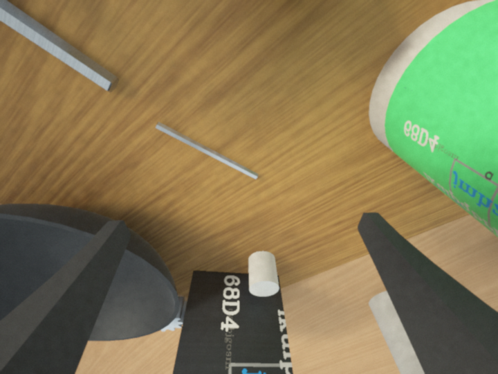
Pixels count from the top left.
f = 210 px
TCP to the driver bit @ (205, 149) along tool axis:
3.7 cm
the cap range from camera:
15.6 cm
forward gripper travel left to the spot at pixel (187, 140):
3.7 cm
